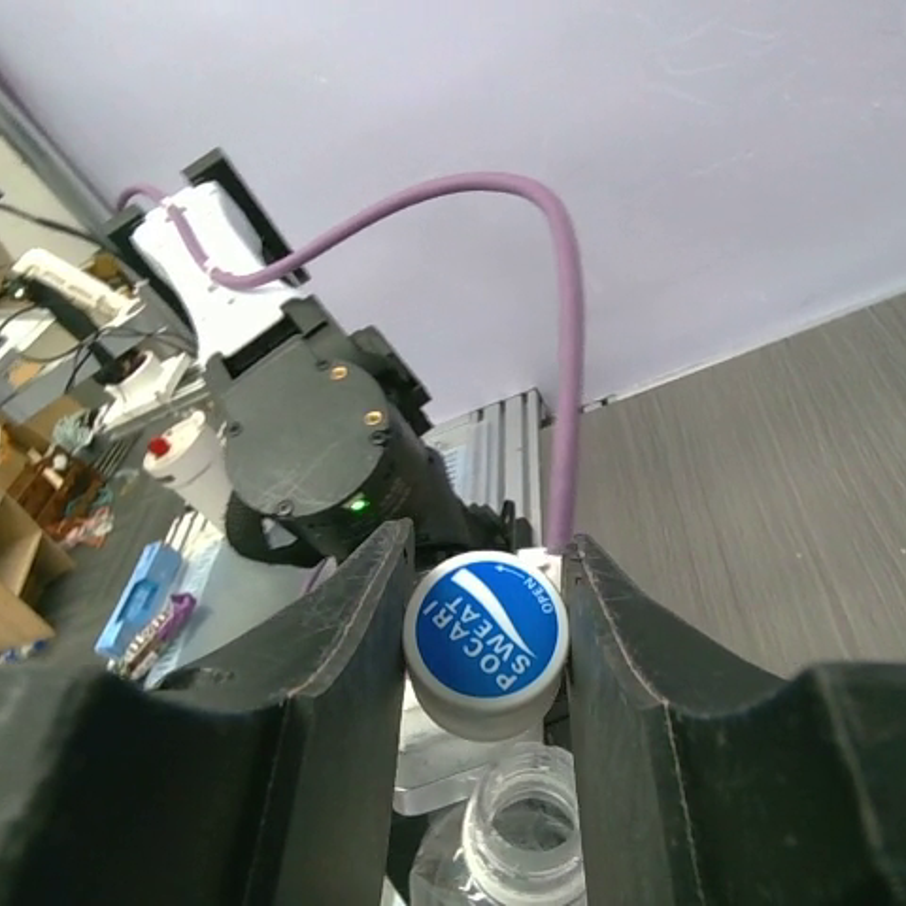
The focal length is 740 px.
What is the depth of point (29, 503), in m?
2.935
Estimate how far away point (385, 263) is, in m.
0.790
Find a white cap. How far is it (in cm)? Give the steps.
Position in the image: (487, 631)
Opposite edges: (486, 552), (486, 740)
Size in the image = 740 - 552 = 188 px
Actual size ≈ 2.9 cm
Distance from the camera = focal length × actual size / size in the image = 740 × 2.9 / 188 = 11.4 cm
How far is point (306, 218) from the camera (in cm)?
75.8
